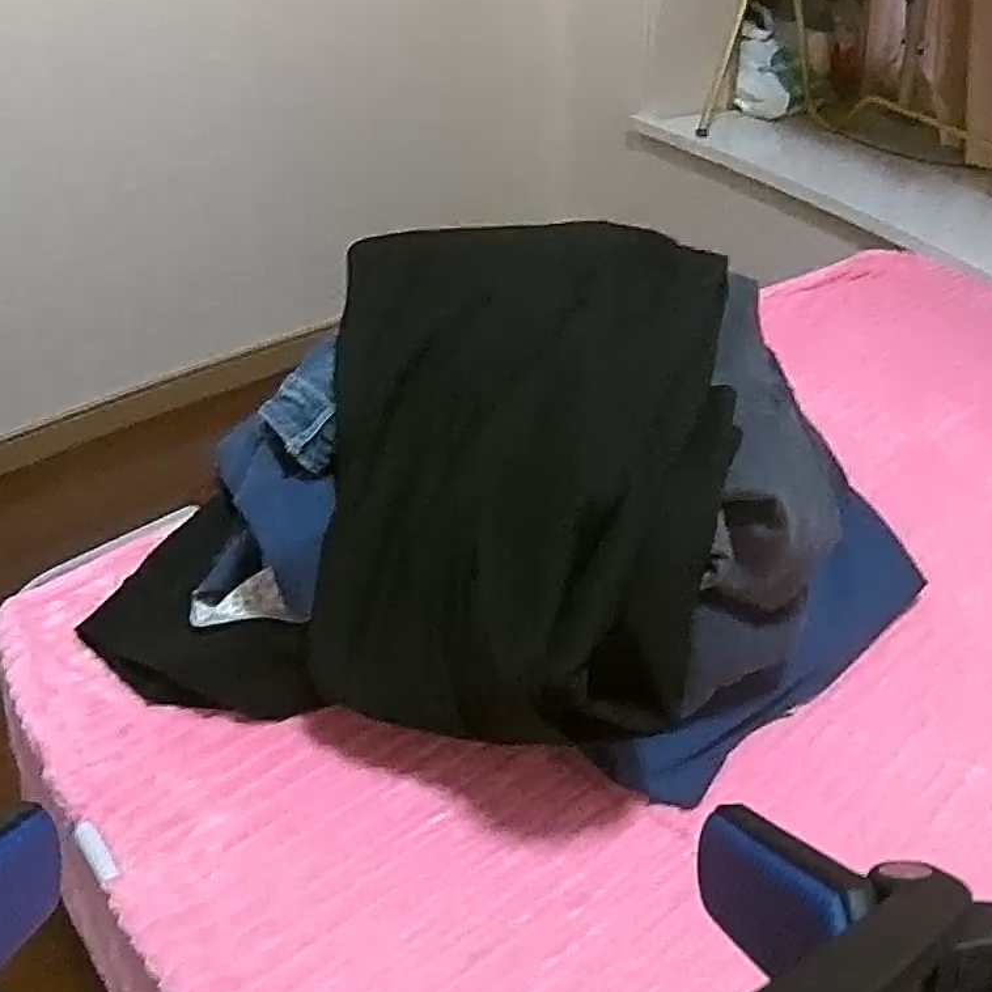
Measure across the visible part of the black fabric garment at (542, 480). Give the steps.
Actual span ≈ 23.1 cm
Endpoints: (338, 461), (718, 498)
Span in the image = √((718 - 338)² + (498 - 461)²) = 382 px
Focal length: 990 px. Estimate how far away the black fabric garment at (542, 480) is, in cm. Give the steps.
Depth = focal length × actual span / span in the image = 990 × 23.1 / 382 = 59.9 cm
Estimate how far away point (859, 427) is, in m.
0.96
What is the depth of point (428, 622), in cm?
58.1
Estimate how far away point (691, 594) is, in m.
0.53
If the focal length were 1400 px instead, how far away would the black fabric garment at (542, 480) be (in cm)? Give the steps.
Depth = focal length × actual span / span in the image = 1400 × 23.1 / 382 = 84.7 cm
